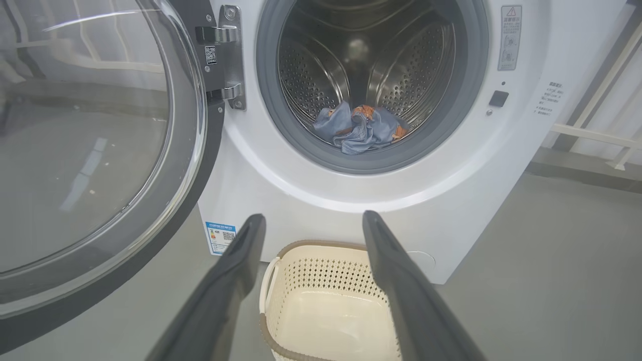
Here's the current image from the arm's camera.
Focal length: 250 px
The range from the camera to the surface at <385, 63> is 63.2 cm.
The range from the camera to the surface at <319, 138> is 44.8 cm.
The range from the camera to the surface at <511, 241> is 71.5 cm.
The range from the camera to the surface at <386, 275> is 7.7 cm.
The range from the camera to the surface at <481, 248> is 67.5 cm.
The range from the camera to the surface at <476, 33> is 29.8 cm.
